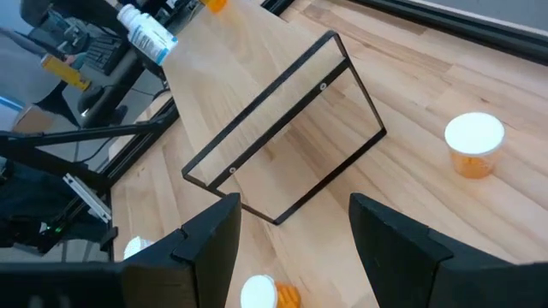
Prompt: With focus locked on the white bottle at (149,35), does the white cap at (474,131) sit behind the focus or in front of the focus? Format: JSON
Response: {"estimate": "in front of the focus"}

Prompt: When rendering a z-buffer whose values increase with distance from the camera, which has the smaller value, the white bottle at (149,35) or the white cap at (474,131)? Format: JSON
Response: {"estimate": "the white cap"}

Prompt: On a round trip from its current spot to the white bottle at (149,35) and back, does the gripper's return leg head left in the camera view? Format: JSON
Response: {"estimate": "no"}

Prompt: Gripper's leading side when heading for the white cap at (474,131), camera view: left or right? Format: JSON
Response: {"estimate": "right"}

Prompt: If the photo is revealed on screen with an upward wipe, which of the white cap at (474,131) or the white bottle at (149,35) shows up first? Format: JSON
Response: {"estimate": "the white cap"}

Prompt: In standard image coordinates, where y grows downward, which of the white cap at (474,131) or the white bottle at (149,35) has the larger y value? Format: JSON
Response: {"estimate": "the white cap"}

